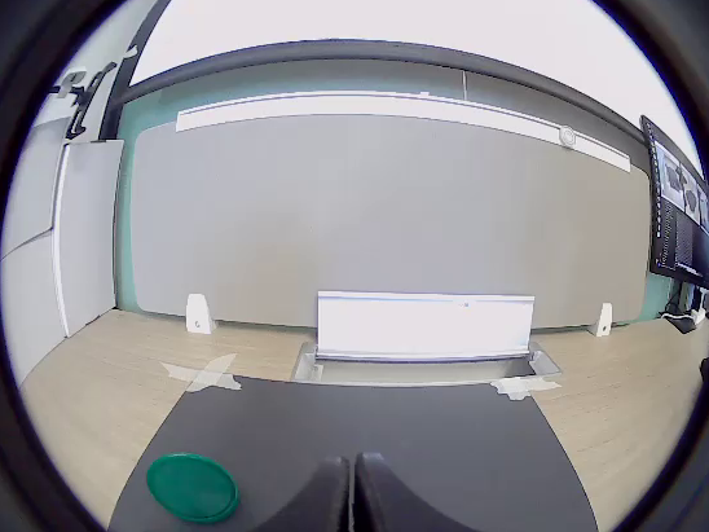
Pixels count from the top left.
Prompt: Checking: how far is the surface at x=536, y=333 from the surface at x=193, y=221 (cm)?
Response: Approx. 56.3 centimetres.

Prompt: Which is farther from the spot the photo was taken from, the surface at x=322, y=476 or the surface at x=497, y=281?
Response: The surface at x=497, y=281.

Prompt: Quick one: depth of the surface at x=229, y=202 (cm)?
Response: Approx. 47.5 centimetres.

Prompt: Find the depth of the surface at x=536, y=333. Report lengths in cm.
Response: Approx. 52.4 centimetres.

Prompt: How far away from the viewer does the surface at x=193, y=221 sit (cm)?
Response: Approx. 48.4 centimetres.

Prompt: How far away does the surface at x=123, y=214 sit from the point where this was shot (cm)?
Response: Approx. 53.7 centimetres.

Prompt: How much is the distance from the surface at x=497, y=281 to the surface at x=444, y=504 (cm)?
Response: Approx. 35.2 centimetres.

